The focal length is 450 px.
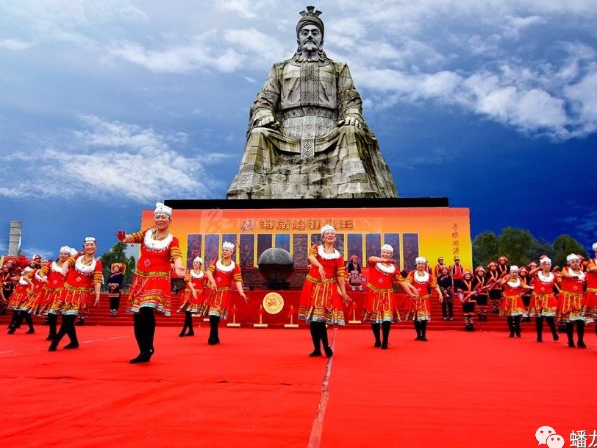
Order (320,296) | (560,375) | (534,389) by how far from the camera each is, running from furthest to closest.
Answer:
(320,296)
(560,375)
(534,389)

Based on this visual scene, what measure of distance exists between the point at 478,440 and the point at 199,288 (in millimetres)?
7197

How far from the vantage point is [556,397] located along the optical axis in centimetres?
295

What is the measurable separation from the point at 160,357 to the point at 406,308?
221 inches

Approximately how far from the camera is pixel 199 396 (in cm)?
275

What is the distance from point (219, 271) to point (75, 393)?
398 centimetres

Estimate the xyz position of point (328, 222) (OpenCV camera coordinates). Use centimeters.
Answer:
(111, -6, 1705)

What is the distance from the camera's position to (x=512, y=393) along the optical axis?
3063 mm

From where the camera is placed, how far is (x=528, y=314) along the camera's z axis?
28.6 ft

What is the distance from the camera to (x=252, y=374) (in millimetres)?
3602

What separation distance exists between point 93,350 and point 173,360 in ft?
4.62

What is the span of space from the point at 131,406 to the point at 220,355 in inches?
94.9

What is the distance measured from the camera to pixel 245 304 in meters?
11.1

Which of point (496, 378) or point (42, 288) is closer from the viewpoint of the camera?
point (496, 378)

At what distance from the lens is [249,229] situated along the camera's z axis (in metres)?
17.6

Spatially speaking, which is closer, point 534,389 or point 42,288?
point 534,389

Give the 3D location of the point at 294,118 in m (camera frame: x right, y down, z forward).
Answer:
(-0.18, -4.64, 20.02)

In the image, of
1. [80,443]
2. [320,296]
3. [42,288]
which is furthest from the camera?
[42,288]

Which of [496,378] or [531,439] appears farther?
[496,378]

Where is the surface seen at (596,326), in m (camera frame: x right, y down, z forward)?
(3.86, 1.32, 5.97)

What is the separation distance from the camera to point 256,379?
3320 millimetres

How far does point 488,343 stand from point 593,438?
5.30 meters

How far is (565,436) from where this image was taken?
6.84 ft
